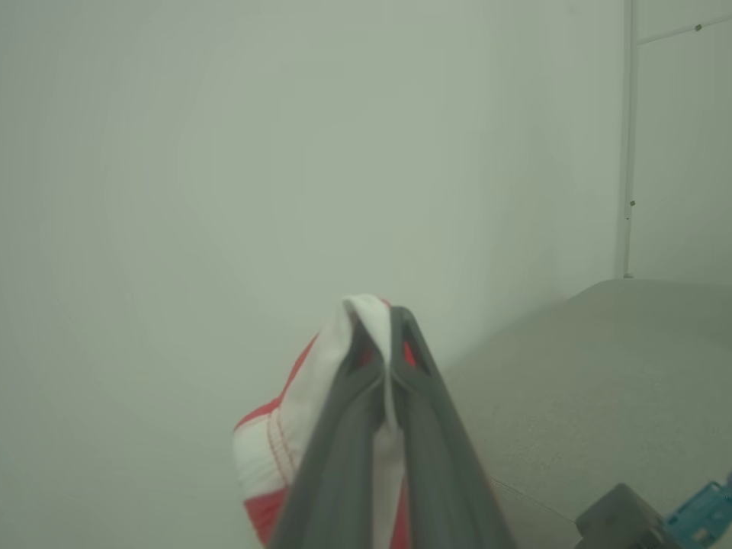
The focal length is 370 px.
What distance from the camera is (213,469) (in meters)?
0.57

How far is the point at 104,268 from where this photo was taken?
46.5 centimetres

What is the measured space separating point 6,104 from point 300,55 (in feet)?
1.22

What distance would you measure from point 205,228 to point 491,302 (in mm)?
709

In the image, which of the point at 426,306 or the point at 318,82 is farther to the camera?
the point at 426,306

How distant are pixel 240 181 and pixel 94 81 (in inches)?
7.60

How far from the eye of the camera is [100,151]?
1.482ft

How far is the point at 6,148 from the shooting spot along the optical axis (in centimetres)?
40.0

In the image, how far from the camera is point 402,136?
2.378ft

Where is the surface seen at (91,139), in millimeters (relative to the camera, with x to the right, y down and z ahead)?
(-314, -156, 445)

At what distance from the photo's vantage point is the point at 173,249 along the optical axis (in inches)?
20.10

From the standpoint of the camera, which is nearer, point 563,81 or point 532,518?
point 532,518

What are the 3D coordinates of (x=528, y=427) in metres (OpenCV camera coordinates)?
(0.244, 0.229, 0.528)

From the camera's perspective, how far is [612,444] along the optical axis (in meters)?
0.46

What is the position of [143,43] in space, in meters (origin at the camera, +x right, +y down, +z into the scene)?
(-0.268, -0.280, 0.465)

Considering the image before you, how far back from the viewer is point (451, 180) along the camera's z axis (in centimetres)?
81.9

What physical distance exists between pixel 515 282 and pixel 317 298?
598 millimetres

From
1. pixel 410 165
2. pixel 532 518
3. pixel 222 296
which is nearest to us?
pixel 532 518

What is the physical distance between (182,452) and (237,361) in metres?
0.15

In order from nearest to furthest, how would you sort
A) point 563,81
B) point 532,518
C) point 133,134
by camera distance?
1. point 532,518
2. point 133,134
3. point 563,81

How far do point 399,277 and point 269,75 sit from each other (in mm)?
417

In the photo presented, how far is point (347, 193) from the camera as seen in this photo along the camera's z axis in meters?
0.67

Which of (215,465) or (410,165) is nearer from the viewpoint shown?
(215,465)
